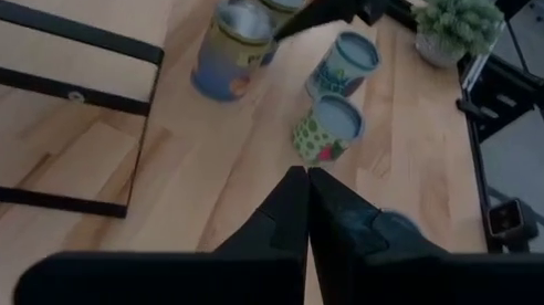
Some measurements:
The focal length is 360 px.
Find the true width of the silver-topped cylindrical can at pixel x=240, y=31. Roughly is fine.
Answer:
~6 cm.
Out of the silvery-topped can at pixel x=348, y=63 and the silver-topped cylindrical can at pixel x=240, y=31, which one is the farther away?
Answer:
The silvery-topped can.
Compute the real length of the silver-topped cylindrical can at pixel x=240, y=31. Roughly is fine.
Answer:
~11 cm.
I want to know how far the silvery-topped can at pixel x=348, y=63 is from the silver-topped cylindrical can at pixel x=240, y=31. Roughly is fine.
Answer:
~15 cm.
